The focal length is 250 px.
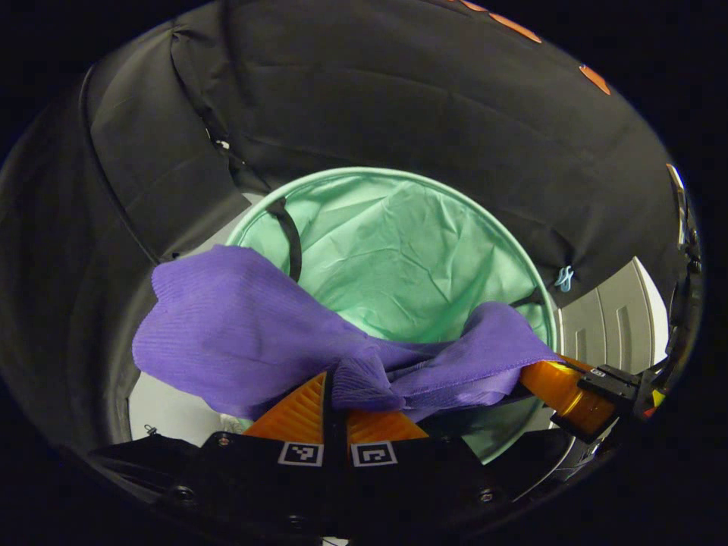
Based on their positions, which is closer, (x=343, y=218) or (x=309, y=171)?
(x=343, y=218)

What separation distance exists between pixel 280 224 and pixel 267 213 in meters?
0.022

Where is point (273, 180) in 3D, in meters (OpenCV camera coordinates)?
(-0.285, -0.344, 0.691)

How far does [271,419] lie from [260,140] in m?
0.768

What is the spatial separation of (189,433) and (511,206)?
117.5 centimetres

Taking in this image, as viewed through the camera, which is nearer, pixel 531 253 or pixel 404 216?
pixel 404 216

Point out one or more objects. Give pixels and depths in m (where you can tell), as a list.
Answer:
- purple ribbed garment (233,326)
- round mint-green hamper (398,249): 0.358 m

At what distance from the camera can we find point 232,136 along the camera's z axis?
0.557 metres

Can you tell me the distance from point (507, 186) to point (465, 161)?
0.161 meters

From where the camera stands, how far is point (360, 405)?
0.104 meters

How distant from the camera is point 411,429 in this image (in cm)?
8.9

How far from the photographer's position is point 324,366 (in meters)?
0.150

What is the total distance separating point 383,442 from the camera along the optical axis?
73 mm

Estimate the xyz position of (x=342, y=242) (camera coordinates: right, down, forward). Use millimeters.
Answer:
(-29, -47, 326)

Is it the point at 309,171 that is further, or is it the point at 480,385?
the point at 309,171

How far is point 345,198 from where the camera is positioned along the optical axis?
275 mm

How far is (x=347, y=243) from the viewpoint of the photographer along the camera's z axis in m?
0.331

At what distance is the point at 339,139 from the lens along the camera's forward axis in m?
0.562
